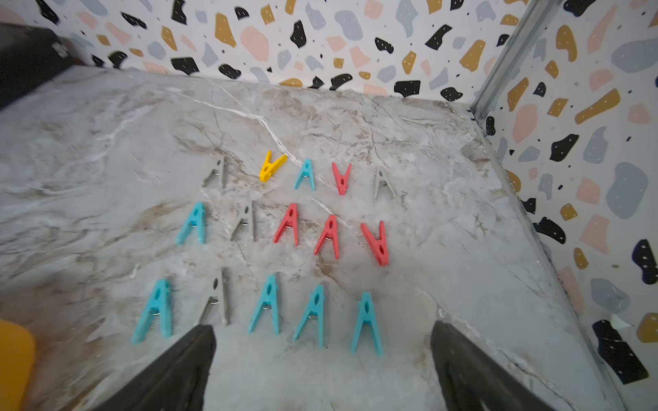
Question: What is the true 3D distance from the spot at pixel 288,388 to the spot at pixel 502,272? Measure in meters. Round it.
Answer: Roughly 0.27m.

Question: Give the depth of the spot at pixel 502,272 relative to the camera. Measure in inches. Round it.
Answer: Roughly 11in.

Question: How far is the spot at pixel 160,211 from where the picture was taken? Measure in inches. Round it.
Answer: Roughly 12in.

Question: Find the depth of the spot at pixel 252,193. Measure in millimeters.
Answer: Roughly 329mm.

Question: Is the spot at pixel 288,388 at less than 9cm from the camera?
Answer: No.

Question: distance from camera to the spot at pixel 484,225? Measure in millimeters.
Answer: Roughly 321mm.

